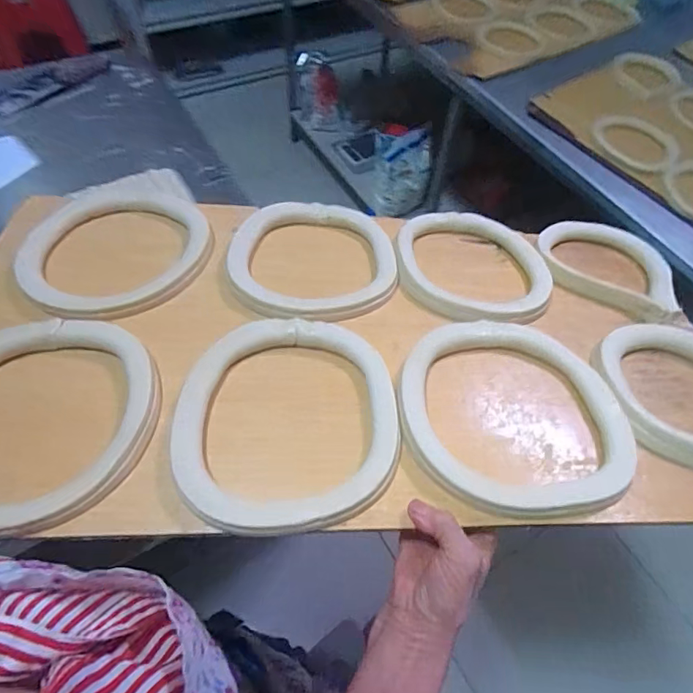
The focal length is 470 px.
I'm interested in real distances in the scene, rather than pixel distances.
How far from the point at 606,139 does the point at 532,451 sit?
97.4cm

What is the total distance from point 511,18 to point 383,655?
1673 mm

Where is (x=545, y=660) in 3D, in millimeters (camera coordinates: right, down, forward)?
(735, 1159, 1718)

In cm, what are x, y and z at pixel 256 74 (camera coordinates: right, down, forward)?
(-43.8, -132.9, 232.1)

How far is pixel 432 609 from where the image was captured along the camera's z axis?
0.332m

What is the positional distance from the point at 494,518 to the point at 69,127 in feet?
3.935

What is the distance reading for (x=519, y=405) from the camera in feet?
1.411

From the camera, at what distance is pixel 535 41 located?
53.45 inches

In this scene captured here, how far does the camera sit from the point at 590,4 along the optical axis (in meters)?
1.563

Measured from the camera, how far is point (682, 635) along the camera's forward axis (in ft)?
4.933

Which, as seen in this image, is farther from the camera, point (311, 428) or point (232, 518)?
point (311, 428)

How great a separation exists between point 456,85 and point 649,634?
6.059ft

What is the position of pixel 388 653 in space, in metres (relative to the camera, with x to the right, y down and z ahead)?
(0.030, 0.217, 0.333)

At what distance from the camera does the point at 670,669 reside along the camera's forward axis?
155.6 cm

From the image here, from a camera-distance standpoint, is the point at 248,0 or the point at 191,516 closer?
the point at 191,516

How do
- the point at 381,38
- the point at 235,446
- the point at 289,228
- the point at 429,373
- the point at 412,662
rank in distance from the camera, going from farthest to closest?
the point at 381,38 > the point at 289,228 > the point at 429,373 > the point at 235,446 > the point at 412,662

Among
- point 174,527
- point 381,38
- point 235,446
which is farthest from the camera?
point 381,38

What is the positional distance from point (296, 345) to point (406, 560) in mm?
214

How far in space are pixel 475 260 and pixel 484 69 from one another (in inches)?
42.16

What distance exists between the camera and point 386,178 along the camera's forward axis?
1809 millimetres

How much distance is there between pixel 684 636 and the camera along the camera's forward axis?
1.500m

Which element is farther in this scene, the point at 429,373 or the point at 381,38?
the point at 381,38

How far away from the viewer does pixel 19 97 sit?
41.73 inches
